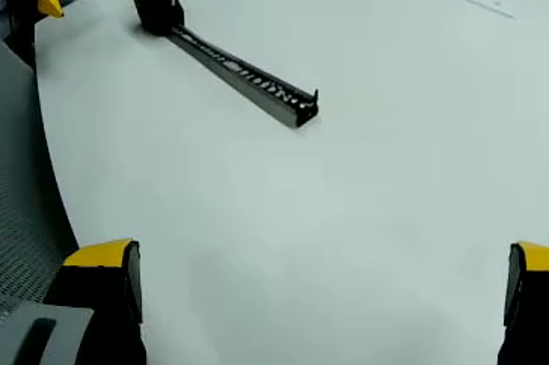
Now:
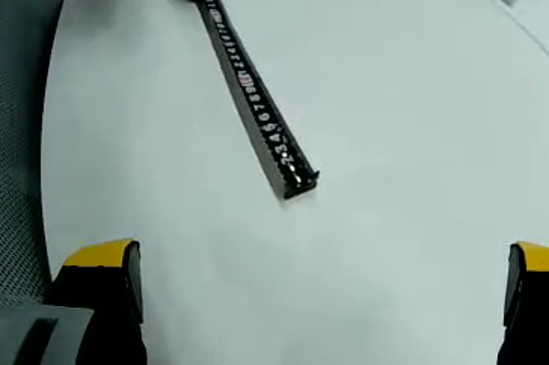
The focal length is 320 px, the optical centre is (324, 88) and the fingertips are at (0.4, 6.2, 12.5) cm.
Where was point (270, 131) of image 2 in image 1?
[268, 87]
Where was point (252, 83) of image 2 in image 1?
[237, 66]
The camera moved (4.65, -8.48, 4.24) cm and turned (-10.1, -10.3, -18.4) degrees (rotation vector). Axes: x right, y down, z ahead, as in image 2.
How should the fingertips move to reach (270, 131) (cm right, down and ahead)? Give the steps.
In image 1: (268, 87)
Lens distortion: small
With the camera's turn undone = (268, 87) rotated by (10.1, 10.3, 18.4) degrees = (337, 23)
Parallax in y = 23 − 131 = -108 px
Pixels from centre = 23 − 88 = -65 px
Depth = (focal length × move down − pixels from centre × move ahead) ÷ parallax = (320 × (-8.48) − (-65) × 4.24) ÷ (-108) = (-2713.6 − (-275.6)) ÷ (-108) = -2438 ÷ (-108) = 22.6 cm
Right of the camera = (x − centre x) × depth ÷ focal length = (270 − 324) × 22.6 ÷ 320 = -3.8 cm
Down from the camera = (y − centre y) × depth ÷ focal length = (131 − 88) × 22.6 ÷ 320 = 3.0 cm
From the fingertips = (right, down, depth) − fingertips = (-3.8, 3.0, 22.6) − (0.4, 6.2, 12.5) = (-4.2, -3.2, 10.1) cm
Between the fingers? no
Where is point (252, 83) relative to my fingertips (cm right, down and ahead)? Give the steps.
In image 1: (237, 66)
Lens distortion: small
With the camera's turn undone = (237, 66) rotated by (10.1, 10.3, 18.4) degrees = (314, -7)
Parallax in y = -7 − 83 = -90 px
Pixels from centre = -7 − 88 = -95 px
Depth = (focal length × move down − pixels from centre × move ahead) ÷ parallax = (320 × (-8.48) − (-95) × 4.24) ÷ (-90) = (-2713.6 − (-402.8)) ÷ (-90) = -2310.8 ÷ (-90) = 25.7 cm
Right of the camera = (x − centre x) × depth ÷ focal length = (252 − 324) × 25.7 ÷ 320 = -5.8 cm
Down from the camera = (y − centre y) × depth ÷ focal length = (83 − 88) × 25.7 ÷ 320 = -0.4 cm
From the fingertips = (right, down, depth) − fingertips = (-5.8, -0.4, 25.7) − (0.4, 6.2, 12.5) = (-6.2, -6.6, 13.2) cm
Between the fingers? no
